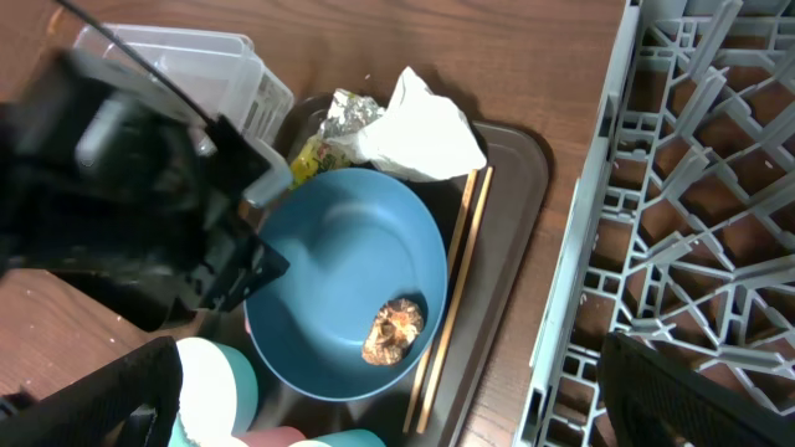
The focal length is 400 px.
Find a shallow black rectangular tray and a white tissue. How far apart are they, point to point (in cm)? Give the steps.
Shallow black rectangular tray: at (318, 417), depth ≈ 38.2 cm
White tissue: at (417, 143), depth ≈ 38.1 cm
Difference across the image ≈ 27.7 cm
Depth difference = 38.2 - 38.1 = 0.1 cm
Distance = √(difference across the image² + depth difference²) = √(27.7² + 0.1²) = 27.7 cm
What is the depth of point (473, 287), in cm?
35.7
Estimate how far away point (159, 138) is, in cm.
22.4
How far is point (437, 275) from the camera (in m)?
0.344
